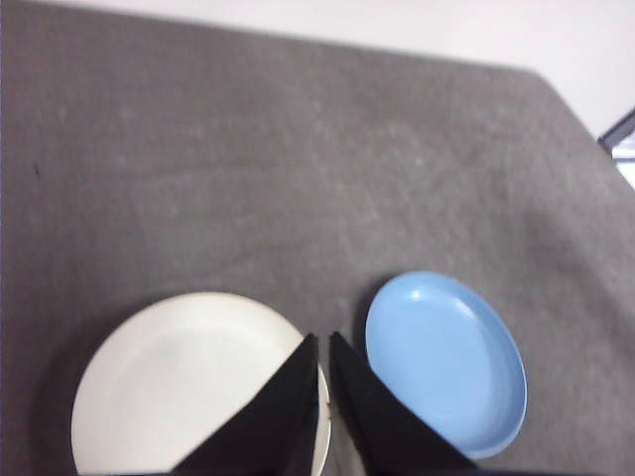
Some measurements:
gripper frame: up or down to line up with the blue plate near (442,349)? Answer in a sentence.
In the end effector's frame, pointing straight at the blue plate near (442,349) requires the gripper to move down.
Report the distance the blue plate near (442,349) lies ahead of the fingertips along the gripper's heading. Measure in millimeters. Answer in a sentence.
Along the gripper's pointing direction, the blue plate near (442,349) lies ahead of the fingertips by 325 mm.
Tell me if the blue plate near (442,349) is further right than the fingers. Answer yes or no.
Yes
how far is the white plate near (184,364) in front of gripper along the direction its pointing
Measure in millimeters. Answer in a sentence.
The remaining forward travel before the fingers are even with the white plate near (184,364) is 230 mm.
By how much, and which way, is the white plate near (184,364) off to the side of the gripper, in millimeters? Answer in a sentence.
In the left-right direction, the white plate near (184,364) is displaced from the claw by 125 mm left.
